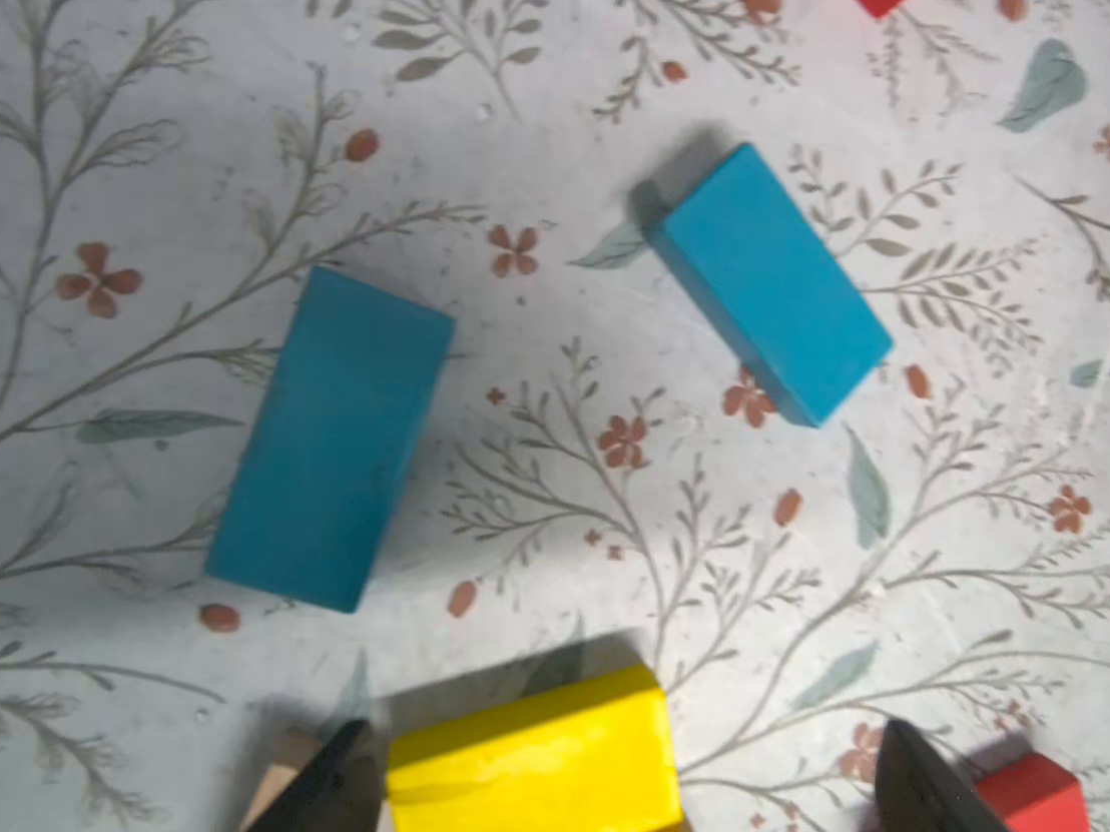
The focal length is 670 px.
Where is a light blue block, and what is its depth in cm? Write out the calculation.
Location: (336, 436)
Opposite edges: (260, 417), (406, 470)
Size in the image = sqrt((406 - 260)**2 + (470 - 417)**2) = 155 px
Actual size ~ 2.9 cm
Distance = focal length * actual size / size in the image = 670 * 2.9 / 155 = 12.5 cm
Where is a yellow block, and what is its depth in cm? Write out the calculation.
Location: (536, 782)
Opposite edges: (396, 830), (671, 746)
Size in the image = sqrt((671 - 396)**2 + (830 - 746)**2) = 288 px
Actual size ~ 5.9 cm
Distance = focal length * actual size / size in the image = 670 * 5.9 / 288 = 13.7 cm
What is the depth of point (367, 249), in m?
0.15
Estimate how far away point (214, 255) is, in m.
0.14
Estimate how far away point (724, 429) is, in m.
0.17
